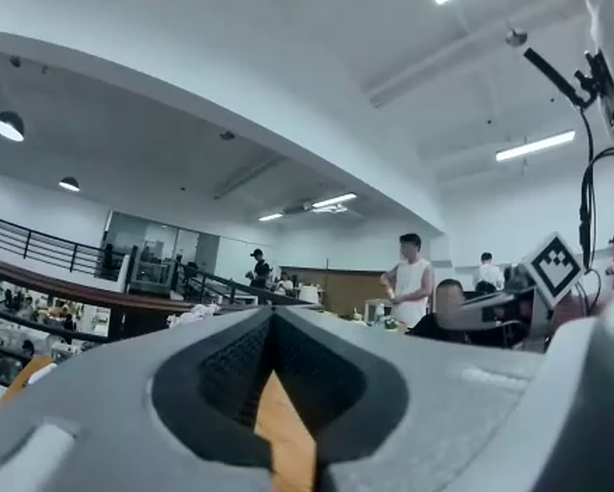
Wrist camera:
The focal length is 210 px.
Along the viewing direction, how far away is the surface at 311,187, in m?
5.327 m
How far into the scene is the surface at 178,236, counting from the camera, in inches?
207.8 in
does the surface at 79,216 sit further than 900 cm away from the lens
no
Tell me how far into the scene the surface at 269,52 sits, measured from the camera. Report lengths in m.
1.318 m
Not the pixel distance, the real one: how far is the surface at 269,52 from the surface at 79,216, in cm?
624.7 cm
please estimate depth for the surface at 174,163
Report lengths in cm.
429.0 cm
